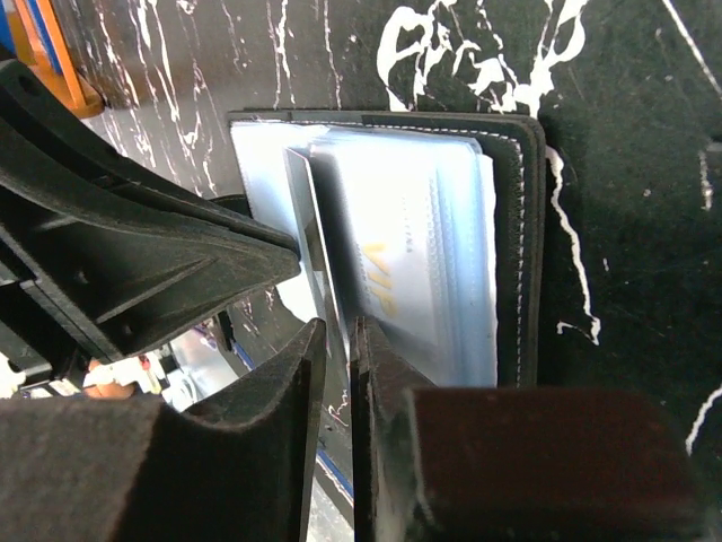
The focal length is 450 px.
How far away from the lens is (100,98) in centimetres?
43.0

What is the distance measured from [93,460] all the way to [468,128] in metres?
0.092

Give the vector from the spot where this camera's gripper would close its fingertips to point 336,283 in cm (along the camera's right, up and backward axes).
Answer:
(-0.1, 1.3, -1.7)

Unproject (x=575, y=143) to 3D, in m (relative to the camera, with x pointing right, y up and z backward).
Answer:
(0.041, 0.025, -0.085)

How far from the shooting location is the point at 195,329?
53.6 centimetres

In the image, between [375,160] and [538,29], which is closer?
[538,29]

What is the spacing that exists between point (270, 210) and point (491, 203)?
12.0cm

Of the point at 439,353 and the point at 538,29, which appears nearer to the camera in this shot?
the point at 538,29

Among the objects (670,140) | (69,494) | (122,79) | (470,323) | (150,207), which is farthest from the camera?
(122,79)

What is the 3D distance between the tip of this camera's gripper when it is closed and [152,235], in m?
0.072

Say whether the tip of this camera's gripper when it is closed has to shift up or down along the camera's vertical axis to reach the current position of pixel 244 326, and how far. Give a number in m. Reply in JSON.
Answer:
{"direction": "down", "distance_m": 0.025}

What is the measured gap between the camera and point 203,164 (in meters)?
0.266

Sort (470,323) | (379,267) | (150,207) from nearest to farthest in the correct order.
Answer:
(470,323) → (379,267) → (150,207)

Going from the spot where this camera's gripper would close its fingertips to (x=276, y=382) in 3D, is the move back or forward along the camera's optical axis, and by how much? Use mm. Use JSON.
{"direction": "back", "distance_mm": 59}

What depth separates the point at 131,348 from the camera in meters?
0.178

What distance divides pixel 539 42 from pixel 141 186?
141 mm

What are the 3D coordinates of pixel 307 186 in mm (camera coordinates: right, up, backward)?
(-19, 31, -158)

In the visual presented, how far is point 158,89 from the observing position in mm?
280

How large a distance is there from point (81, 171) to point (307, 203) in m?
0.079

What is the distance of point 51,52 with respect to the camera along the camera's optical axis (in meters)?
0.439

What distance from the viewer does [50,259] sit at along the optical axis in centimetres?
14.5

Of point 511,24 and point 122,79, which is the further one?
point 122,79

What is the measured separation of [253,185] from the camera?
0.650ft

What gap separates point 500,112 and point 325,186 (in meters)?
0.067

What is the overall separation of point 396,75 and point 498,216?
48 mm

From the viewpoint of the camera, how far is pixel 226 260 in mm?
175

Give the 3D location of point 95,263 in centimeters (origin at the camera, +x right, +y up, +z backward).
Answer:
(-9.7, 0.4, -16.1)
